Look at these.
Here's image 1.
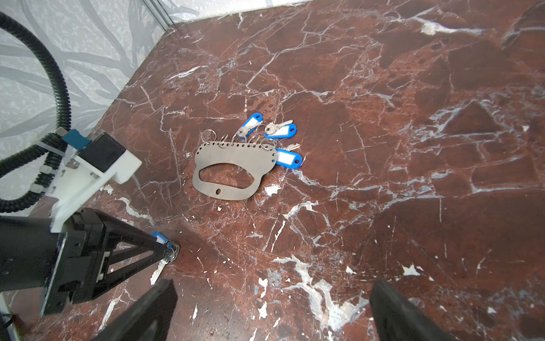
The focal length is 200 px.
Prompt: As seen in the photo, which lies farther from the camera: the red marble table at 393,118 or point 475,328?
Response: The red marble table at 393,118.

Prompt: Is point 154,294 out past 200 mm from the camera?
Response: No.

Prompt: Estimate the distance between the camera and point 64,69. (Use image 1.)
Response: About 502 mm.

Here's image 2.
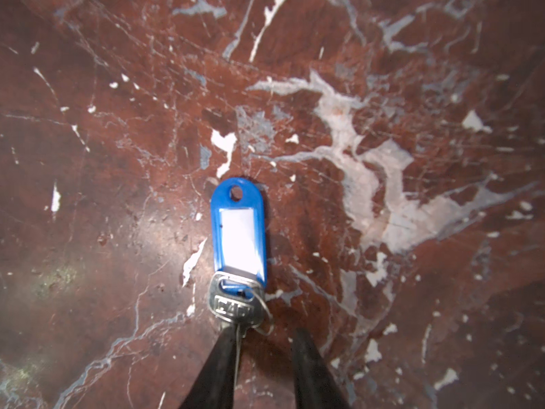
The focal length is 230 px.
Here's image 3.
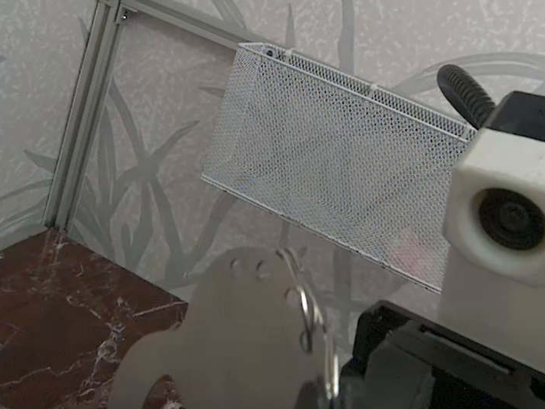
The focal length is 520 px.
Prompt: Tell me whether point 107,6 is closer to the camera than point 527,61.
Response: No.

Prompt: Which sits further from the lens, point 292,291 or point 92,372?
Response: Point 92,372.

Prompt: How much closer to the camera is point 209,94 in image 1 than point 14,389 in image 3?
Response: 205 mm.

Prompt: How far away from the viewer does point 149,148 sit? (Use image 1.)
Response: About 387 mm.

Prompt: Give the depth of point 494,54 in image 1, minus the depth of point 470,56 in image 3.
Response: -419 mm.

